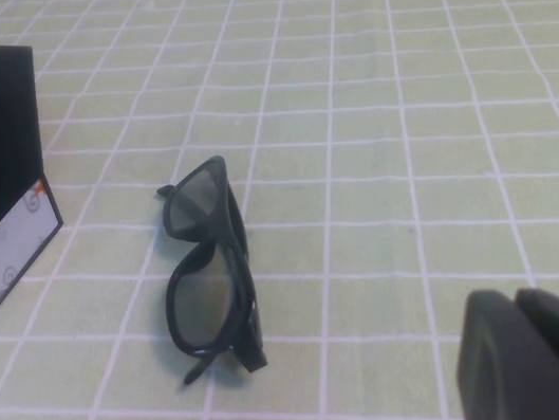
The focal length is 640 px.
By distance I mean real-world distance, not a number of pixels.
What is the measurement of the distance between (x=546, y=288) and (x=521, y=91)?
0.619ft

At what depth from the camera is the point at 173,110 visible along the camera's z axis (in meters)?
0.486

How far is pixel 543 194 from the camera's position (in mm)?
366

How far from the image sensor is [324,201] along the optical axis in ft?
1.255

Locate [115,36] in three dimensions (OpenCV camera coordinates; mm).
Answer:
(-154, -163, 609)

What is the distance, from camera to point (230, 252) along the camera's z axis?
1.030 feet

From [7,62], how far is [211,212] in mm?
131

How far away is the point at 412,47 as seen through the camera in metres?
0.524

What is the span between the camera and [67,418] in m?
0.279

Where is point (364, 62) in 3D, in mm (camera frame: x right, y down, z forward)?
(67, -116, 513)

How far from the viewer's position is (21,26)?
0.649 meters

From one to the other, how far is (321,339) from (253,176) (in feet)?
0.462

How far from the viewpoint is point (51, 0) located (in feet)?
2.297

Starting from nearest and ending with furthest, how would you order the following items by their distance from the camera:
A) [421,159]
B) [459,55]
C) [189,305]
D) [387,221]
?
[189,305]
[387,221]
[421,159]
[459,55]

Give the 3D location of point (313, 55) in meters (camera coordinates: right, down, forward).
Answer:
(0.028, -0.128, 0.535)

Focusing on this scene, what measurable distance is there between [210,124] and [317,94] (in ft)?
0.275

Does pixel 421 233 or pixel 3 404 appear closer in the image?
pixel 3 404

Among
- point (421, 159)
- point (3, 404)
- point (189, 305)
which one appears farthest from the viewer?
point (421, 159)

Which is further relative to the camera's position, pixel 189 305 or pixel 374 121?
pixel 374 121

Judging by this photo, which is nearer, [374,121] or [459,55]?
[374,121]

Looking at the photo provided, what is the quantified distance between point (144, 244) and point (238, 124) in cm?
13.6

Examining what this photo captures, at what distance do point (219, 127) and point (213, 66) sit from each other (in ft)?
0.329

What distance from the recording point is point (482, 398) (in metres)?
0.106
